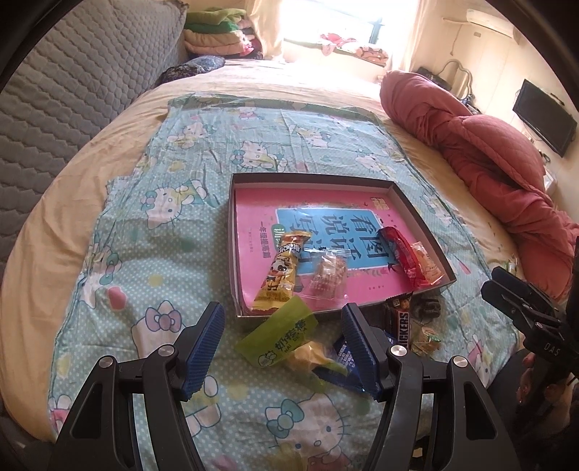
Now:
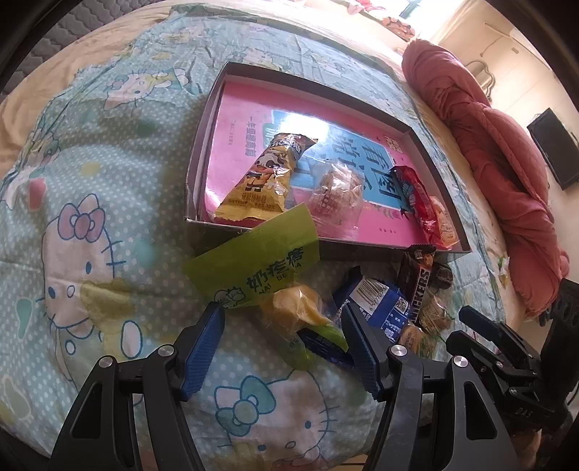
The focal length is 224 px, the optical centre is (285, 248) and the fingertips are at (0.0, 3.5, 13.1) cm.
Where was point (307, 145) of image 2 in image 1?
[305, 241]
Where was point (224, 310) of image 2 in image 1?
[266, 366]
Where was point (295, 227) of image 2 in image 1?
[299, 310]
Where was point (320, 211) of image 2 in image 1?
[317, 292]
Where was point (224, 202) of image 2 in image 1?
[256, 299]
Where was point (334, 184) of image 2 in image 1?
[324, 272]
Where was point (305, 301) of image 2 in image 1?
[313, 352]
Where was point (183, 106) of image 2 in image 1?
[210, 221]
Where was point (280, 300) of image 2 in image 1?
[298, 353]
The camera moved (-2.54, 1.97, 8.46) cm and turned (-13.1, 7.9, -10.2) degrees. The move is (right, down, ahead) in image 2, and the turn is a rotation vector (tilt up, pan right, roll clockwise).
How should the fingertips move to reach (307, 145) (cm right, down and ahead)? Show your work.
Match in image 1: (305, 241)
Lens distortion: too large to triangulate
Depth by eye ≈ 18.0 cm
Right of the camera ≈ 2.0 cm
Down from the camera ≈ -9.0 cm
From the fingertips = (right, down, depth) - fingertips = (2.0, -9.0, 18.0) - (0.0, 3.5, 13.1) = (2.0, -12.5, 4.9) cm
Between the fingers? no
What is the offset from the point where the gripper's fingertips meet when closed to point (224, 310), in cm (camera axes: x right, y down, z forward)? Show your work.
Match in image 1: (266, 366)
Lens distortion: too large to triangulate
Depth by eye ≈ 12.2 cm
Right of the camera ≈ -3.5 cm
Down from the camera ≈ 3.5 cm
From the fingertips = (right, down, depth) - fingertips = (-3.5, 3.5, 12.2) - (0.0, 3.5, 13.1) = (-3.5, 0.0, -0.9) cm
Between the fingers? maybe
